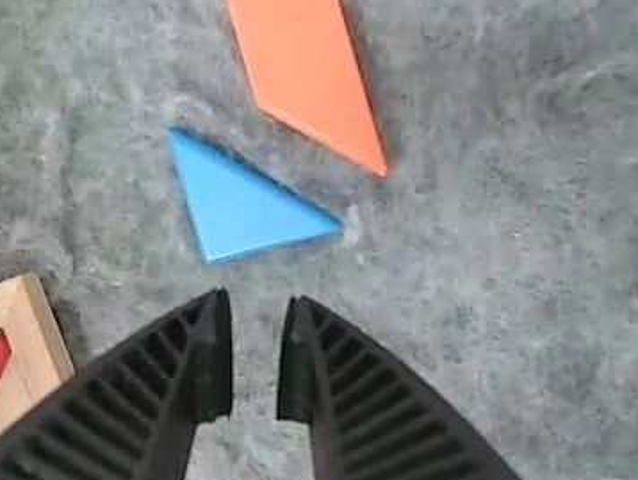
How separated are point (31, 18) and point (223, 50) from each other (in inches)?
2.01

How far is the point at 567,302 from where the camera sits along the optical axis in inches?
7.59

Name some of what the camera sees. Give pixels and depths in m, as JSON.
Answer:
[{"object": "light blue triangle", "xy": [239, 200], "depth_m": 0.189}]

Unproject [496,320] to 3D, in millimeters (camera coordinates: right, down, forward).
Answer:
(42, 19, 195)

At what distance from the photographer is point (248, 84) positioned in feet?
0.63

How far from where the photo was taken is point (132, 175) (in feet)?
0.66

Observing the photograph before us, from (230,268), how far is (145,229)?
0.02 metres

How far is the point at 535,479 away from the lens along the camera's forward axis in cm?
19.6

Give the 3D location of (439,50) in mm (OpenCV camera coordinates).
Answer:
(29, -45, 190)

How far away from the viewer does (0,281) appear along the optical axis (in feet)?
0.68

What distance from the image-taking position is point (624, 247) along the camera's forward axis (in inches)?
7.48

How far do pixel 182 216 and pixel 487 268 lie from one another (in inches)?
2.98

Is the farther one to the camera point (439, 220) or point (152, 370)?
point (439, 220)

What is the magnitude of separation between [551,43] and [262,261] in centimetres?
8.6

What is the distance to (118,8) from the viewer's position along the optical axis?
0.20 meters

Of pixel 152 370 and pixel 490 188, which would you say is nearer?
pixel 152 370

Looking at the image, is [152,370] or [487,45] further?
[487,45]

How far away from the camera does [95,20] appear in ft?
0.65
